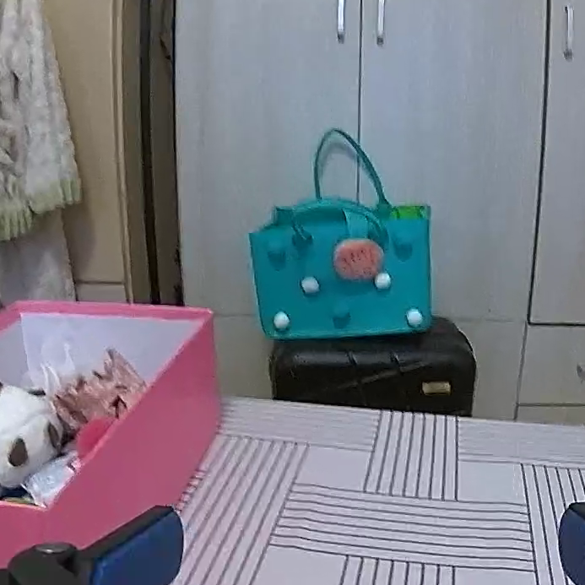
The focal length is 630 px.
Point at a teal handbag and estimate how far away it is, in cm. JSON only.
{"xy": [341, 268], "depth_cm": 101.3}
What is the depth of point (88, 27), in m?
1.099
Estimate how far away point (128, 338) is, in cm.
53.0
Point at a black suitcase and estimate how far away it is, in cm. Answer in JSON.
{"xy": [373, 369], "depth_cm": 105.9}
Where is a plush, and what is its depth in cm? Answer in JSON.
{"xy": [3, 433], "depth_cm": 38.6}
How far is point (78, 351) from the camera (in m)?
0.539
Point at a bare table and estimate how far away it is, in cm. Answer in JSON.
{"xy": [421, 522], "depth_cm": 45.0}
